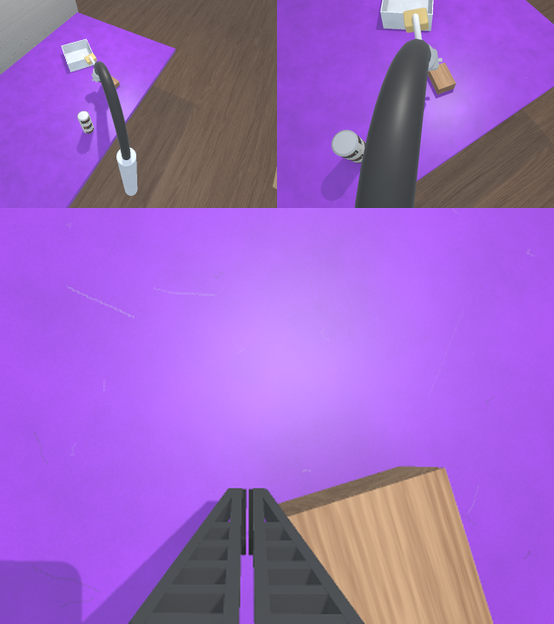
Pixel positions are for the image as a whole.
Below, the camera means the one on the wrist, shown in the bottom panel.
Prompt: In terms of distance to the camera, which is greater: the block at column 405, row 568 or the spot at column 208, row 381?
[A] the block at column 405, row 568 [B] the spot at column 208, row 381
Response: B

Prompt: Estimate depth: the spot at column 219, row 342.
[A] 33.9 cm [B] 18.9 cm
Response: B

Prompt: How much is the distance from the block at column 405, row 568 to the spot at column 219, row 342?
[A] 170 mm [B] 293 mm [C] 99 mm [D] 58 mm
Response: C

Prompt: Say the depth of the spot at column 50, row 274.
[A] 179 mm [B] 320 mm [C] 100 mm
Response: A

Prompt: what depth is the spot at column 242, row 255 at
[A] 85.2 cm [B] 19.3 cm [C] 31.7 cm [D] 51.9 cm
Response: B

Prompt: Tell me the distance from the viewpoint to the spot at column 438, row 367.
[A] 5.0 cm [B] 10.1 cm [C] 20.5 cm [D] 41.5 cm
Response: C

